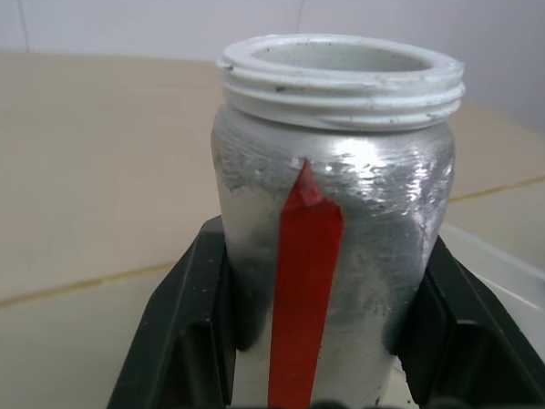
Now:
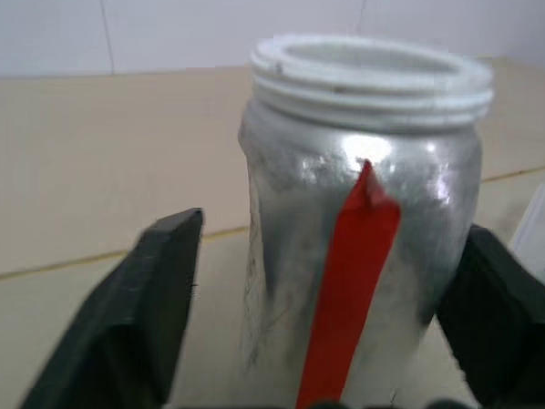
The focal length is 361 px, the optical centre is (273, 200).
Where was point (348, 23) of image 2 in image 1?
[288, 23]
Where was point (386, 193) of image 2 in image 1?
moved
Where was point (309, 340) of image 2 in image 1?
on the gripper
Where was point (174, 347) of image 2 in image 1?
on the gripper
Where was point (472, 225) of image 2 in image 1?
on the gripper
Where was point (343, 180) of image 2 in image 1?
moved
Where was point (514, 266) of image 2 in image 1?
on the gripper
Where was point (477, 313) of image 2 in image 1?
on the gripper
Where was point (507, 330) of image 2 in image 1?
on the gripper
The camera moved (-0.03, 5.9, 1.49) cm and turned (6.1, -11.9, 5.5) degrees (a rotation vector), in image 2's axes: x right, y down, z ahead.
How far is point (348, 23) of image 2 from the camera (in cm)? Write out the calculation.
Match in image 1: (288, 23)
Lens distortion: small
Without the rotation = (288, 23) rotated by (-6.1, 11.9, -5.5) degrees = (347, 61)
Disparity in y = 61 − 23 = 38 px
Pixels from centre = 61 − 200 = -139 px
Depth = (focal length × move down − pixels from centre × move ahead) / disparity = (361 × 5.9 − (-139) × 1.49) / 38 = (2129.9 − (-207.11)) / 38 = 2337.01 / 38 = 61.5 cm
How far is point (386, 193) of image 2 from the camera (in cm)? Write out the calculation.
Match in image 1: it moved, so can't triangulate
Estimated depth ≈ 5.7 cm
